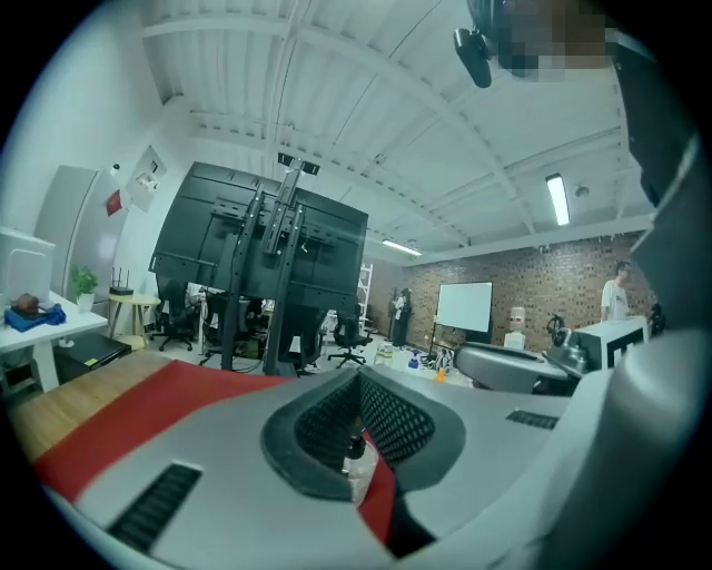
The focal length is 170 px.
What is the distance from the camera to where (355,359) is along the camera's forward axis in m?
2.719

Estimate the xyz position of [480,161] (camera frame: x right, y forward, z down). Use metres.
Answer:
(1.656, 1.674, -1.620)

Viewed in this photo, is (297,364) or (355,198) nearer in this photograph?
(297,364)

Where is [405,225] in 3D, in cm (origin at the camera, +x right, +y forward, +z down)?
(121.0, 398.2, -141.4)

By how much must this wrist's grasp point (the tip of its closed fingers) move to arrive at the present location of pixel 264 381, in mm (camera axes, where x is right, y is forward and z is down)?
(-318, 364, 279)

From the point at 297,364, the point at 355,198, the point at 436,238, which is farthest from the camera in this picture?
the point at 436,238

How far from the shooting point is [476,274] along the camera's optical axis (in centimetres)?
368.5

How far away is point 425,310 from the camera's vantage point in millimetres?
4830

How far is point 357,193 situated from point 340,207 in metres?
2.247

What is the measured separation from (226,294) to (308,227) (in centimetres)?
149.4

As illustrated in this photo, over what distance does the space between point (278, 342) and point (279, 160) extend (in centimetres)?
106.5

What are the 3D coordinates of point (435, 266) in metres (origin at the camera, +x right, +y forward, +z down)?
(2.443, 4.933, -0.482)

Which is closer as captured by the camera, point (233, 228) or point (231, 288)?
point (231, 288)

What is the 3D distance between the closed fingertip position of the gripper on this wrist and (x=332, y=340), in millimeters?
3651

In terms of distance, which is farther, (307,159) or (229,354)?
(307,159)

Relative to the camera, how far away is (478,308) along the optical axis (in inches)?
112.46

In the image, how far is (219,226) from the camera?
2.386 ft

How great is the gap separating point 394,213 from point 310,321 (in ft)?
9.811

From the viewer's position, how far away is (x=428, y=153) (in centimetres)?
180.7

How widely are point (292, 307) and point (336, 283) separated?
78.3 centimetres

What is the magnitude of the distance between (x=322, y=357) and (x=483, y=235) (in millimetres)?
4652

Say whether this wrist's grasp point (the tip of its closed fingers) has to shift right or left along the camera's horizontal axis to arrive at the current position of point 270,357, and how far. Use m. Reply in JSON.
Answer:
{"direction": "left", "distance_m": 0.412}

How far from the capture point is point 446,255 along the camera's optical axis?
14.902 feet

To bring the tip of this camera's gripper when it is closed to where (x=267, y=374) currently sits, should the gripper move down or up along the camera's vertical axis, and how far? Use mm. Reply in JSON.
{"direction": "down", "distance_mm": 388}

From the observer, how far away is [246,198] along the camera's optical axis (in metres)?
0.794

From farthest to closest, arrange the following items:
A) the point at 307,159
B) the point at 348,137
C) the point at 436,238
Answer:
the point at 436,238, the point at 307,159, the point at 348,137

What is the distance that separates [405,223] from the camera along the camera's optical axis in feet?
12.746
